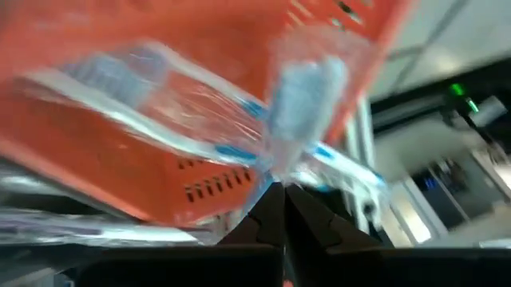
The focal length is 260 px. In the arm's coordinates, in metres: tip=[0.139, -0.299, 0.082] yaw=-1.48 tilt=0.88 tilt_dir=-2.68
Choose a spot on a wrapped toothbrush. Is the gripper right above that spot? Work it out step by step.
Wrapped toothbrush: at (240, 131)
Spot straight below the gripper: (262, 151)
Offset right in the picture: about -0.006 m
Offset up in the picture: about 0.001 m
Picture right, in the arm's axes = (cos(yaw), sin(yaw)) = (cos(-1.48), sin(-1.48)) = (0.091, -0.996)
Picture up, in the arm's axes = (-sin(yaw), cos(yaw)) = (0.996, 0.091)
Move = offset right * picture right + offset up * picture up = -0.006 * (0.091, -0.996) + 0.001 * (0.996, 0.091) = (0.000, 0.006) m
New position = tip + move = (0.139, -0.299) + (0.000, 0.006) = (0.139, -0.293) m
Length of the move = sqrt(0.000^2 + 0.006^2) = 0.006 m
Lined up (within 0.02 m)? 0.006 < 0.02, so yes
